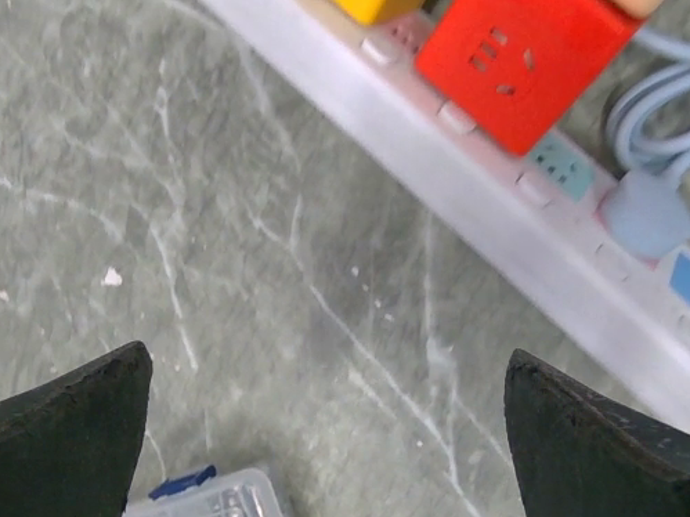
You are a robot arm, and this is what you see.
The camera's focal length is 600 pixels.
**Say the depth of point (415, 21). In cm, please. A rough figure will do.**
Its depth is about 27 centimetres.

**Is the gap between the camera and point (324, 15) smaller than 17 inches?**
Yes

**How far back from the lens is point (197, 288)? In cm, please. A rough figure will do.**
I'd estimate 33 centimetres.

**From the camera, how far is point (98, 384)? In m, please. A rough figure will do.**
The depth is 0.12 metres.

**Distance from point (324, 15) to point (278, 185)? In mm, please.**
Around 100 millimetres, point to point.

